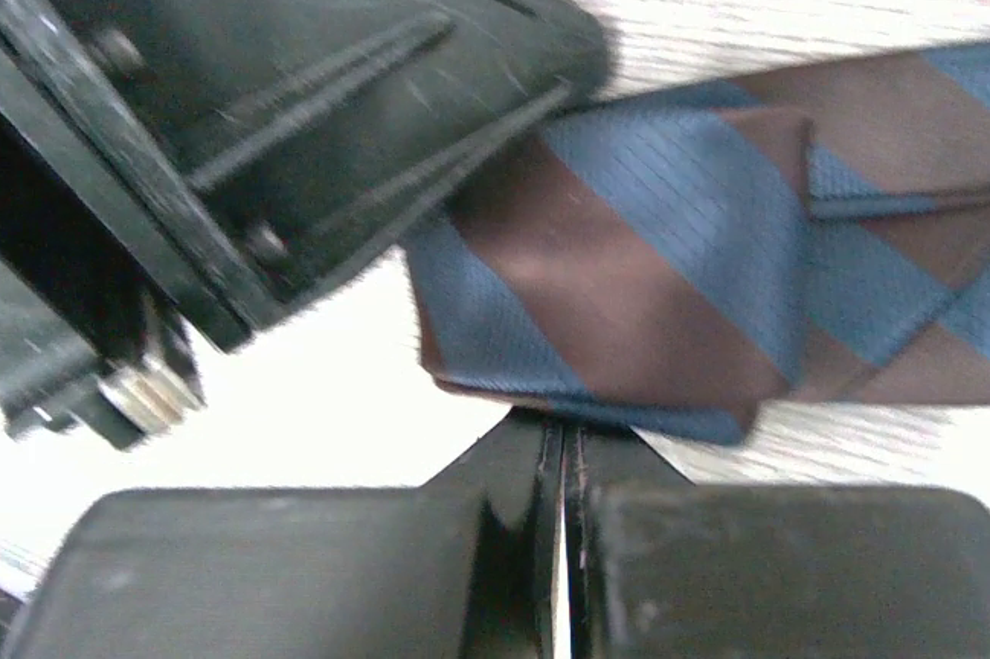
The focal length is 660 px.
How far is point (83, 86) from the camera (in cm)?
7.2
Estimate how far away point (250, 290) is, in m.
0.091
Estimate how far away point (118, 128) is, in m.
0.075
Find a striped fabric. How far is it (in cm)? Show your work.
Position in the image: (919, 228)
Edge pixels: (812, 66), (840, 401)
Apparent span = √((840 - 812)² + (401 - 66)²) = 336 px
Actual span ≈ 6.1 cm
Depth = focal length · actual span / apparent span = 660 · 6.1 / 336 = 12.0 cm
